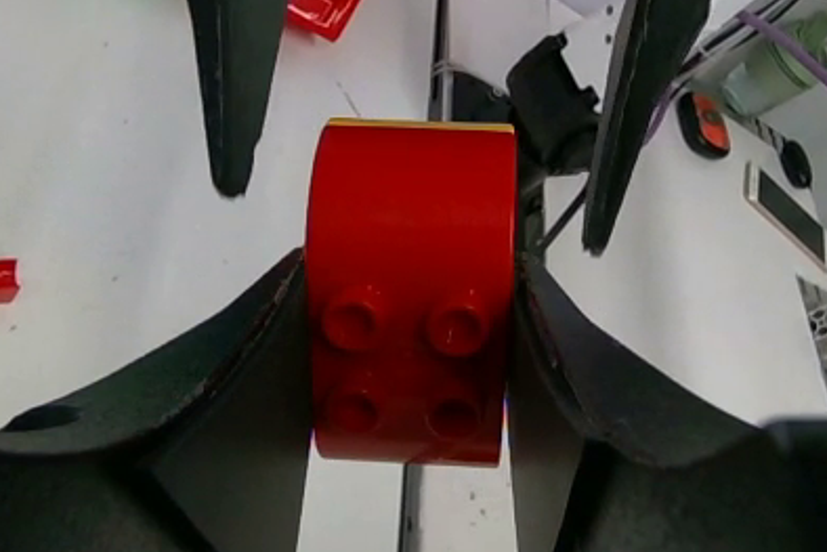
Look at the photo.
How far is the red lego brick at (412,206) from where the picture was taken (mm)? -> 125 mm.
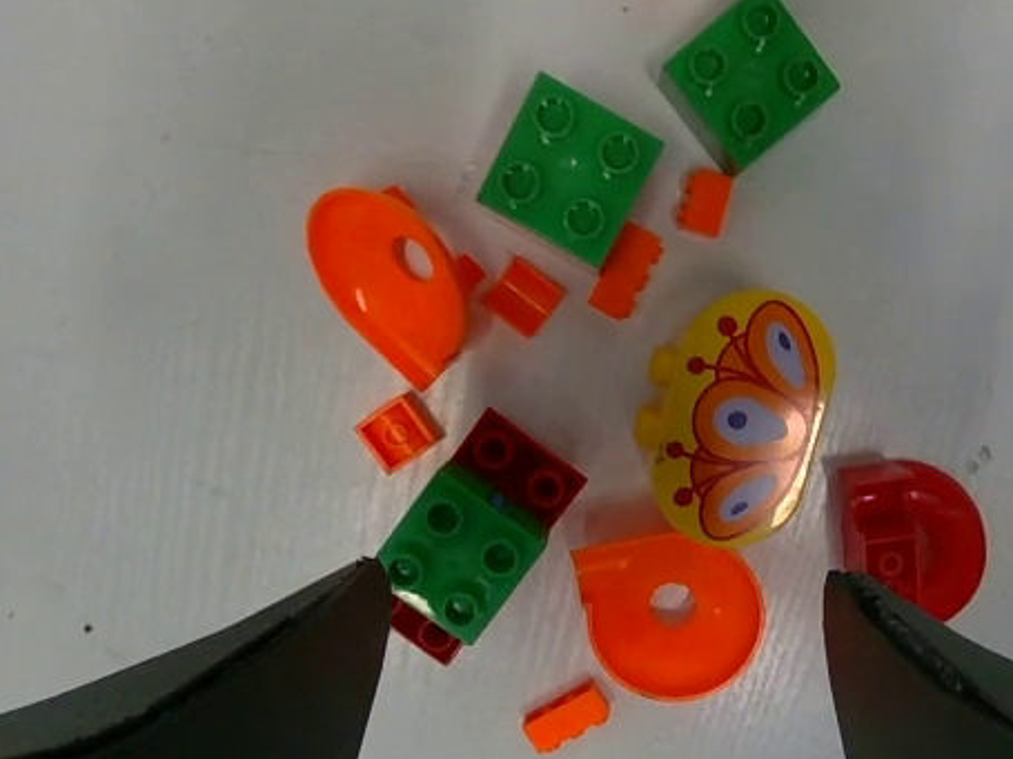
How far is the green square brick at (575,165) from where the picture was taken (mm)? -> 192 mm.
